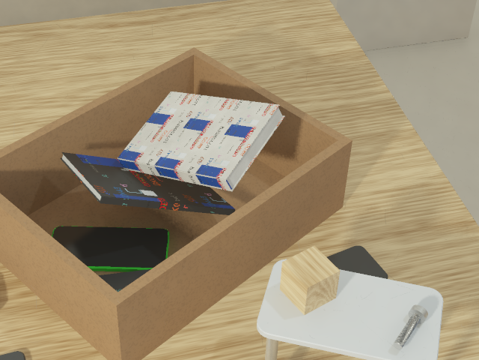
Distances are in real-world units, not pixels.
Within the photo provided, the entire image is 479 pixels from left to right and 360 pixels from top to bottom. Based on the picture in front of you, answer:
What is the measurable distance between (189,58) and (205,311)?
39.6 cm

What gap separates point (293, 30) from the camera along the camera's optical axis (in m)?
1.584

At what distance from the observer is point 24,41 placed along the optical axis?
1.533 metres

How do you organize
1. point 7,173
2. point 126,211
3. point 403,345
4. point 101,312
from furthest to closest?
1. point 126,211
2. point 7,173
3. point 101,312
4. point 403,345

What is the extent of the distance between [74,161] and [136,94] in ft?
0.522

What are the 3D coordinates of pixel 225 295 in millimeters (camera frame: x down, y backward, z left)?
(145, -1120, 17)

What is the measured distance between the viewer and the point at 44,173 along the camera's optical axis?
119.5 centimetres

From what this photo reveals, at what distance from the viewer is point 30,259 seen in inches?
42.05

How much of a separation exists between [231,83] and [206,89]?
0.205 ft

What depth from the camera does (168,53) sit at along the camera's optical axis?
1518 mm

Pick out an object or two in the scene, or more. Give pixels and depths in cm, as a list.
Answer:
- phone (115, 247): 116.2 cm
- block (309, 280): 92.3 cm

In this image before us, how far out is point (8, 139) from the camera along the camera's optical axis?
133.7cm

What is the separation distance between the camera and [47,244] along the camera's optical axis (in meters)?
1.012

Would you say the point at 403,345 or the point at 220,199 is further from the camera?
the point at 220,199

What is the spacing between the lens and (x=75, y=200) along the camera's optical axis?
1.237 m

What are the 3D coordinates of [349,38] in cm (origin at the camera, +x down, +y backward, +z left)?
(-24.8, -157.0, -19.4)

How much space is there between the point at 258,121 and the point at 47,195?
32.2cm

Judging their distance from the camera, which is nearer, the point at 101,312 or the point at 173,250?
the point at 101,312
